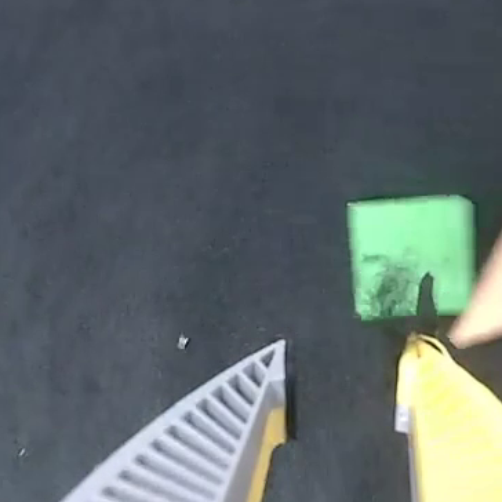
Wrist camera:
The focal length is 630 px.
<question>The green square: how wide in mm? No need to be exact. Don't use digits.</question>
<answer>Thirty-six millimetres</answer>
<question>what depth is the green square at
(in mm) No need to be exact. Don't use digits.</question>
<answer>One hundred eighty-seven millimetres</answer>
